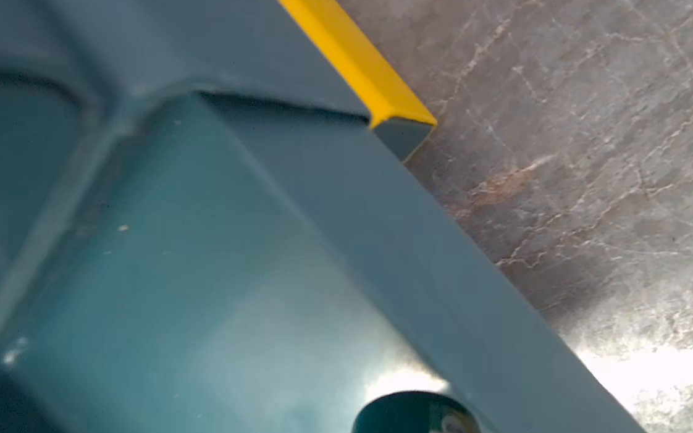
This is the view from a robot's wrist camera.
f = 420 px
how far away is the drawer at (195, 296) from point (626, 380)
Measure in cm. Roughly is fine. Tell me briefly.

Close to 18 centimeters.

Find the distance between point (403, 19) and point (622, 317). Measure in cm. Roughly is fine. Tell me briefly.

Around 15 centimeters.

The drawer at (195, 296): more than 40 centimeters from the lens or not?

no

